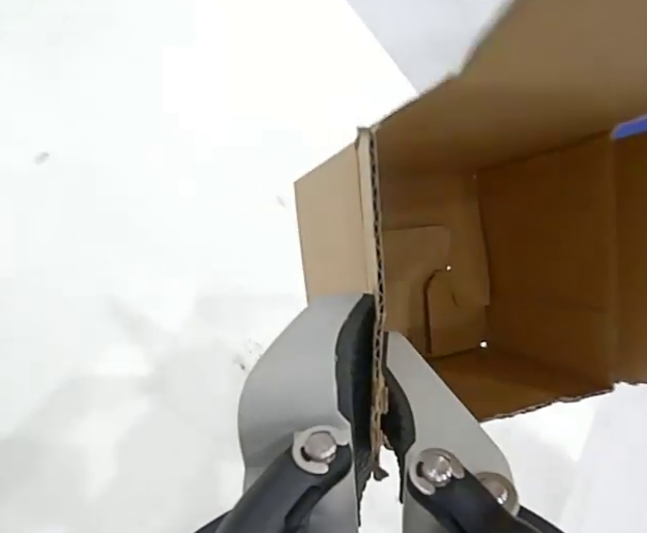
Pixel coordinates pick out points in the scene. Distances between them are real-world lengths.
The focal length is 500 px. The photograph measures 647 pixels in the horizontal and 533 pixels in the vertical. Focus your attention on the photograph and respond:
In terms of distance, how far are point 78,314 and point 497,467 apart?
253 mm

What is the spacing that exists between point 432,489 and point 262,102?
0.414 meters

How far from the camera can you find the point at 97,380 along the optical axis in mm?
264

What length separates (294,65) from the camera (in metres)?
0.503

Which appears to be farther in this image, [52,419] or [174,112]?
[174,112]

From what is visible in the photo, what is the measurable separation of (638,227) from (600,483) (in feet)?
5.952

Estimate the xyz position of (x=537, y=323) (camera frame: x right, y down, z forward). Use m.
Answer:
(0.087, 0.023, 0.194)

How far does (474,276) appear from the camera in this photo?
0.695 ft

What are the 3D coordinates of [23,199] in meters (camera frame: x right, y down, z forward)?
(-0.166, -0.037, 0.295)

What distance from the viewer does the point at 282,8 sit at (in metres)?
0.538

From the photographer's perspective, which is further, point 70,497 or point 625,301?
point 70,497

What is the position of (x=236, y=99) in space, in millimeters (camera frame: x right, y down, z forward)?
(-70, -134, 434)

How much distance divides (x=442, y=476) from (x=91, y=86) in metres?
0.365

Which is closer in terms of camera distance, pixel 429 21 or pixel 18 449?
pixel 18 449

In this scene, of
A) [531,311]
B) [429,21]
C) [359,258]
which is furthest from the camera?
[429,21]

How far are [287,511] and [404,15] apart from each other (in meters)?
2.765

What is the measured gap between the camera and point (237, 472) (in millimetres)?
274

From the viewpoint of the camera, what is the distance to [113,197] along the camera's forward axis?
326 millimetres

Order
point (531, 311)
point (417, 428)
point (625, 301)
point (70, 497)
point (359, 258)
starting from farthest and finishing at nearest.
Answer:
1. point (70, 497)
2. point (531, 311)
3. point (625, 301)
4. point (359, 258)
5. point (417, 428)

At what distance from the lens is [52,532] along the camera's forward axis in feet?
0.714

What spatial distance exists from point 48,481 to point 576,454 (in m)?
0.442

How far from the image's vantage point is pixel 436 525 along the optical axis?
0.248 feet

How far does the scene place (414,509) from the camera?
0.080 meters
